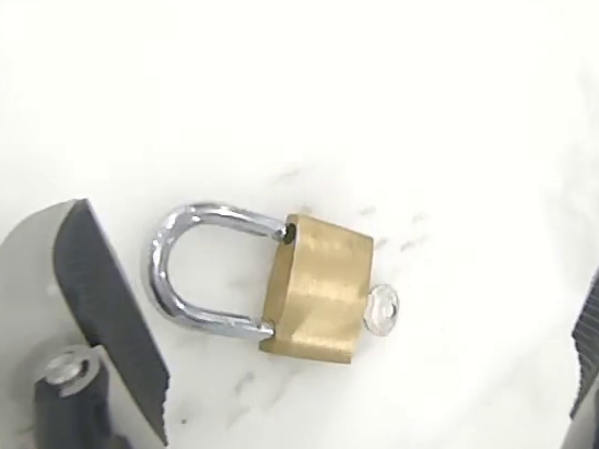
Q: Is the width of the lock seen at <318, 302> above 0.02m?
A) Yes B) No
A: A)
